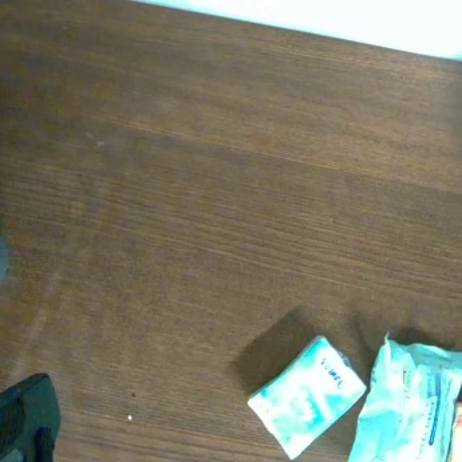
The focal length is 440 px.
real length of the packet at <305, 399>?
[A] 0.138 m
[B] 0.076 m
B
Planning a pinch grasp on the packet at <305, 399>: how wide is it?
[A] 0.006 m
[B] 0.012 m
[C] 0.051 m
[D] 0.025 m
C
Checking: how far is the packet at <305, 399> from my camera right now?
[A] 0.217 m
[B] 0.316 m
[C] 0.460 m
B
